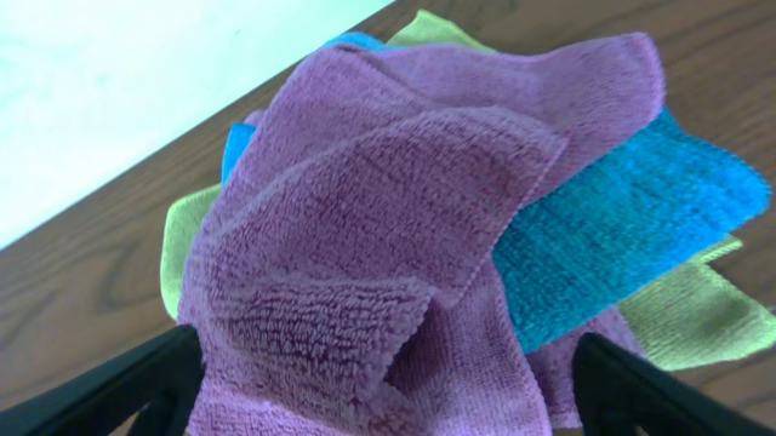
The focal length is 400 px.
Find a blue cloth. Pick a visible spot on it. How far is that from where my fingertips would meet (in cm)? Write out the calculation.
Where the fingertips would meet: at (383, 360), depth ≈ 9.5 cm
Blue cloth: at (618, 230), depth ≈ 13.5 cm
Forward = object depth - fingertip depth = 13.5 - 9.5 = 4.0 cm
Right of the fingertips ≈ 8.1 cm
Down from the fingertips ≈ -3.0 cm
Total distance = √(forward² + right² + down²) = √(4.0² + 8.1² + (-3.0)²) = 9.5 cm
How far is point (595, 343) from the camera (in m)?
0.087
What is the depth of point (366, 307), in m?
0.098
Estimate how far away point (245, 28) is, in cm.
26.6
